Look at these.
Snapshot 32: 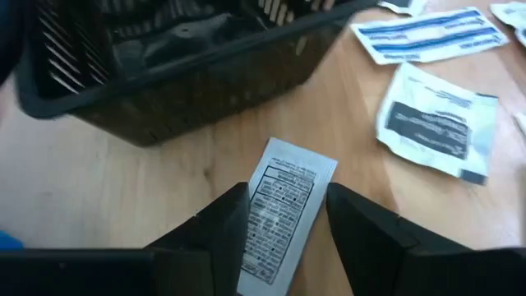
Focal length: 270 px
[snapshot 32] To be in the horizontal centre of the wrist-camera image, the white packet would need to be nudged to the left.
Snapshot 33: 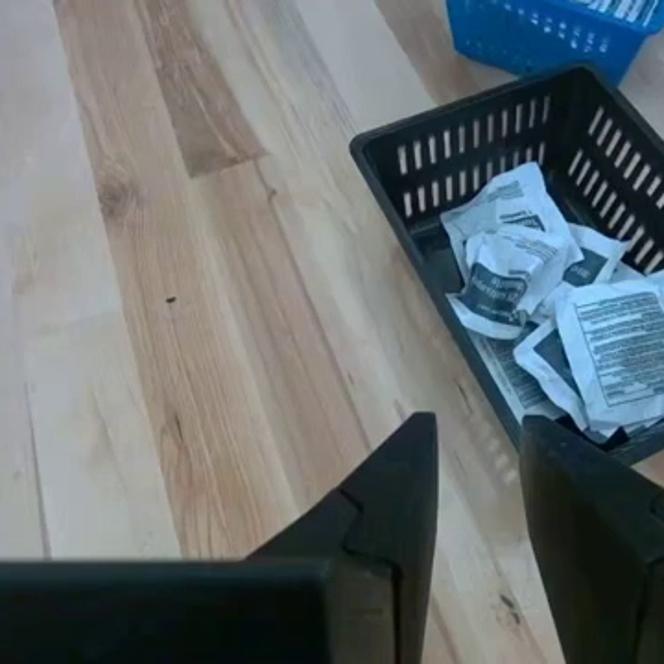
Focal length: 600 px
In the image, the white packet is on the right.
